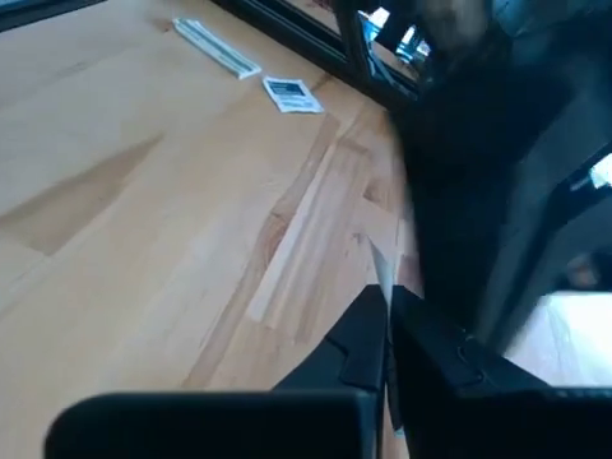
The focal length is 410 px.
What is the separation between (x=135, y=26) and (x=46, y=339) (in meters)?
0.29

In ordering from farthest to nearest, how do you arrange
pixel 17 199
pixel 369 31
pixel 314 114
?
pixel 369 31 → pixel 314 114 → pixel 17 199

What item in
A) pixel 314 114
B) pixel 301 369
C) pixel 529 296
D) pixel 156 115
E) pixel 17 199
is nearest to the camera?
pixel 301 369

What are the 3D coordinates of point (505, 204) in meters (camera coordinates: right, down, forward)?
(0.051, -0.006, 0.102)

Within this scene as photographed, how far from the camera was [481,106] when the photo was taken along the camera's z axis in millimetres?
109

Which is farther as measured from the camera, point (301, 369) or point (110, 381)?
point (110, 381)

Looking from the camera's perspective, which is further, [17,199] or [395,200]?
[395,200]

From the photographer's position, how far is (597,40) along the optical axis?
10.5 cm

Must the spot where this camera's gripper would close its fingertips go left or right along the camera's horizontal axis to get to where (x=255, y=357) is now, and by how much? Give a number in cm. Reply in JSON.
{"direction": "left", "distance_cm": 4.8}

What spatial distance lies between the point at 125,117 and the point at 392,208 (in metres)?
0.21

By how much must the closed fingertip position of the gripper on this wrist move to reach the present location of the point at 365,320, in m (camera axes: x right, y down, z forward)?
(-0.011, -0.001, -0.026)

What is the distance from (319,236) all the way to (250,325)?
90 mm

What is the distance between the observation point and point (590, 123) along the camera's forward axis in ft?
0.34

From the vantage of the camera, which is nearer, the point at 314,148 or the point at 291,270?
the point at 291,270

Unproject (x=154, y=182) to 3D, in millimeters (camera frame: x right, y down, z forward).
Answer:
(-92, -29, 266)

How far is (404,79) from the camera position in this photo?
0.51m

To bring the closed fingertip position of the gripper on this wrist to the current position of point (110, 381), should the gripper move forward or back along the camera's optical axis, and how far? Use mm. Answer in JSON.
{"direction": "forward", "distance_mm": 77}

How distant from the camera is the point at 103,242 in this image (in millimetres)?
226

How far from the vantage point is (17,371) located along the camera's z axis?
17.4 cm

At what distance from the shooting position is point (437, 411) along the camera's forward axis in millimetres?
63

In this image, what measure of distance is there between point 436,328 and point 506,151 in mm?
56

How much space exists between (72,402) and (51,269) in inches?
2.54

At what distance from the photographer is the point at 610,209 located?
11.7cm

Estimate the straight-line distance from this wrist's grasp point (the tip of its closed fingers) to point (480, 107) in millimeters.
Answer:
58

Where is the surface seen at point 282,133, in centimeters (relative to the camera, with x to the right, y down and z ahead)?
(-1.9, -8.2, 35.7)

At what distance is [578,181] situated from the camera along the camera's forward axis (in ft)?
0.38

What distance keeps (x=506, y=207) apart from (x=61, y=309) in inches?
7.48
